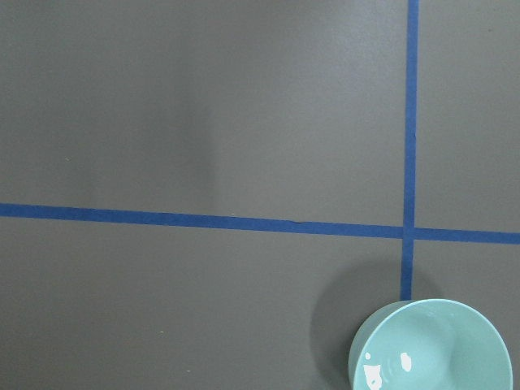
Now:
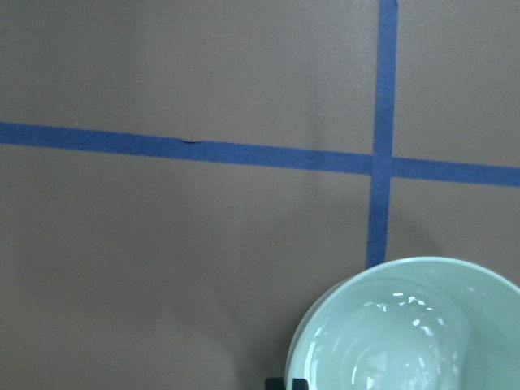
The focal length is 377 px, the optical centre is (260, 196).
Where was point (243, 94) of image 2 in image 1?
[327, 193]
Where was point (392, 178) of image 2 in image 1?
[414, 240]
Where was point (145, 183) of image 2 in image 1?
[273, 247]
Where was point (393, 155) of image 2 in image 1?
[415, 226]
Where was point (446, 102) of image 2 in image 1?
[444, 194]
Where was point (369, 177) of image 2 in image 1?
[401, 240]
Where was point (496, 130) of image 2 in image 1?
[474, 209]
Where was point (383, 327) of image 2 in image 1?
[412, 328]
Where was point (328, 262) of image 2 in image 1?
[379, 291]
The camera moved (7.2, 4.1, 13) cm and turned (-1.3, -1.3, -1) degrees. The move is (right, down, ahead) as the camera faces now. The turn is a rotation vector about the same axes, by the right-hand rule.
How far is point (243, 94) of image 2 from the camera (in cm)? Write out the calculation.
Same point in image 1: (327, 193)
Lens distortion: small
Corrected for the turn = (327, 193) rotated by (1.3, 1.3, 1) degrees = (336, 186)
Parallax in x = 336 - 243 = 93 px
Pixels from centre = 336 - 260 = 76 px
Depth = (focal length * move right - pixels from centre * move ahead) / parallax = (377 * 7.2 - 76 * 13) / 93 = (2714.4 - 988) / 93 = 1726.4 / 93 = 18.6 cm
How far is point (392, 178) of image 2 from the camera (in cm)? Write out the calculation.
Same point in image 1: (414, 240)
Lens distortion: small
Corrected for the turn = (414, 240) rotated by (1.3, 1.3, 1) degrees = (423, 235)
Parallax in y = 235 - 178 = 57 px
Pixels from centre = 235 - 196 = 39 px
Depth = (focal length * move down - pixels from centre * move ahead) / parallax = (377 * 4.1 - 39 * 13) / 57 = (1545.7 - 507) / 57 = 1038.7 / 57 = 18.2 cm
